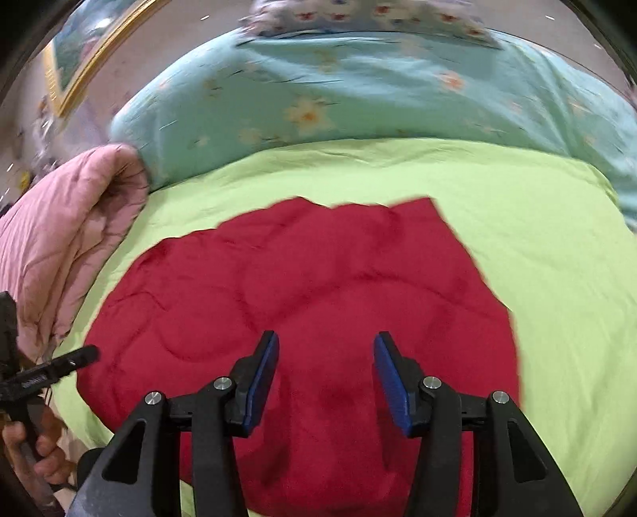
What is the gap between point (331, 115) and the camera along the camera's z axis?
17.38 inches

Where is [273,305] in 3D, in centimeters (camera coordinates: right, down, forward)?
(-3.7, 2.5, 18.1)

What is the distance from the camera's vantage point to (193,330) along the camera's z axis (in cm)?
17.8

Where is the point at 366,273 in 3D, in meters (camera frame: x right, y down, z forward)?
(0.033, 0.001, 0.183)

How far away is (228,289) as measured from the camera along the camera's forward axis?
202mm

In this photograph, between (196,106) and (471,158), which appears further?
(196,106)

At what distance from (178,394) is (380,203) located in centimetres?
38.1

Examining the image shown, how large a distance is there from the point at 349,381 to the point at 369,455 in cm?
4.6

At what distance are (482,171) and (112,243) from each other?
3.157 ft

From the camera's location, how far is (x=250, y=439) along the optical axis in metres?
0.118

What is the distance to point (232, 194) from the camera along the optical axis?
50.3cm

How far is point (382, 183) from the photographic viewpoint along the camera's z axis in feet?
1.381

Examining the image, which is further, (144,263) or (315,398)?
(144,263)

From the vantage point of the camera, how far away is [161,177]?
596 mm

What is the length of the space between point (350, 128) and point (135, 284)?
492 millimetres

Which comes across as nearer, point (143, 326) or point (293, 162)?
point (143, 326)

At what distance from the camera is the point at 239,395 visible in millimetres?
70
